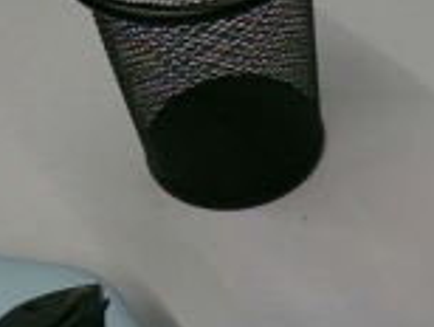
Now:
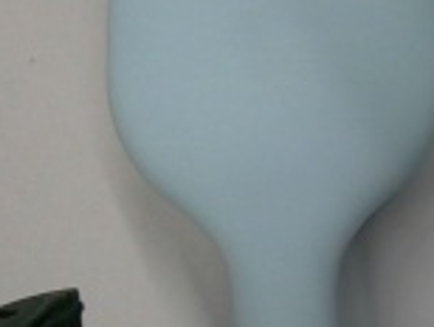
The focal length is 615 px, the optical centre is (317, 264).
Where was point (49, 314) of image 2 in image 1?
on the gripper
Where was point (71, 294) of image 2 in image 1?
on the gripper
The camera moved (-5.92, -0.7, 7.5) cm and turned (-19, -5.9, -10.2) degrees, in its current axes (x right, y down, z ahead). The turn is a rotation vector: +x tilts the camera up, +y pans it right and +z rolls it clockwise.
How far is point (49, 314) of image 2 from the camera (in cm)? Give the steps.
Match in image 1: it moves with the camera, so can't triangulate
Estimated depth ≈ 8.1 cm
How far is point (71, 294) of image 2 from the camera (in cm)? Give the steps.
Match in image 1: it moves with the camera, so can't triangulate
Estimated depth ≈ 8.7 cm
